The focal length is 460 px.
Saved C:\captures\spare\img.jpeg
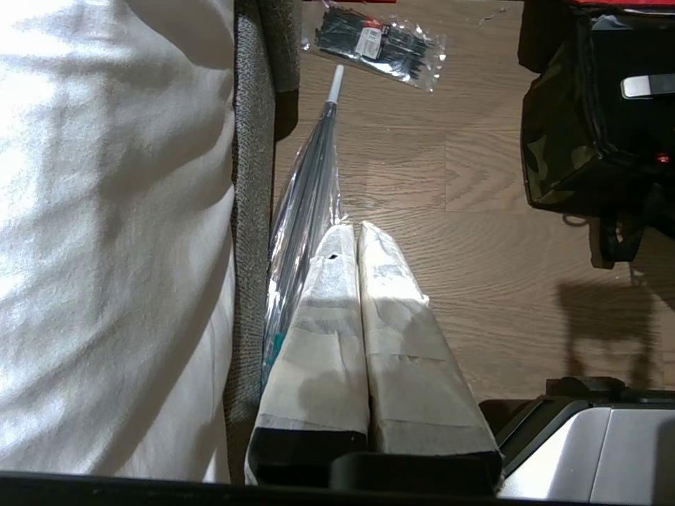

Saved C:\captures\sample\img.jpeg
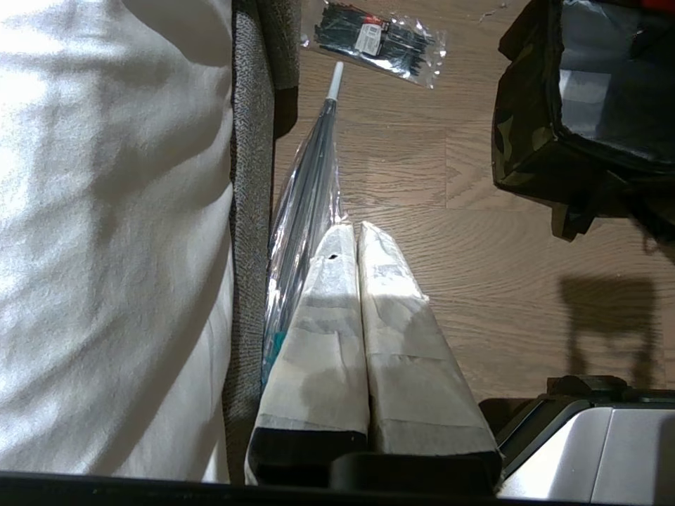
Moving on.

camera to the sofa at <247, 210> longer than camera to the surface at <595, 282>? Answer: no
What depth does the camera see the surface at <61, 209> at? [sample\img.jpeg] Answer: about 14.4 cm
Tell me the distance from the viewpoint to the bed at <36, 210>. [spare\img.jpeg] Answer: about 13.6 cm
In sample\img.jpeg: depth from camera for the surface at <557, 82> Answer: about 57.5 cm
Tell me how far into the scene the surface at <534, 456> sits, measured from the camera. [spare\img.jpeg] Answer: about 41.5 cm
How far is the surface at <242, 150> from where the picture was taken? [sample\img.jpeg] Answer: about 38.7 cm
